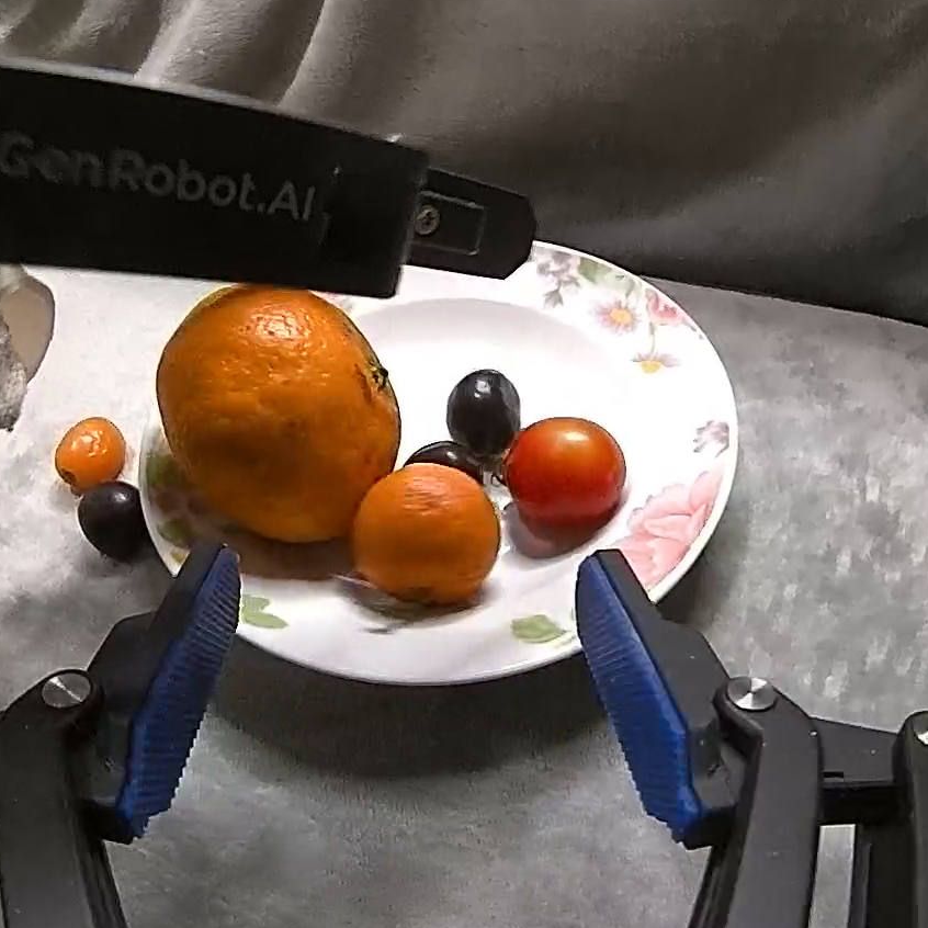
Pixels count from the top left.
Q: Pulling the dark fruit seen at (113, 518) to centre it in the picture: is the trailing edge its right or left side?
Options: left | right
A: left
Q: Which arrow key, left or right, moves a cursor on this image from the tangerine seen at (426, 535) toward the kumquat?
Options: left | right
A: left
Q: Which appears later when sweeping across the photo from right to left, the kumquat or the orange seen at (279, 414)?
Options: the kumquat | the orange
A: the kumquat
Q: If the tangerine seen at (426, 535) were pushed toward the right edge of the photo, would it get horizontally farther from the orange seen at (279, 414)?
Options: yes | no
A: yes
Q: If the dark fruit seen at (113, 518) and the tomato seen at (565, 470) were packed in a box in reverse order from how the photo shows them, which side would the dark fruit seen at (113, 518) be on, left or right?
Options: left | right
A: right
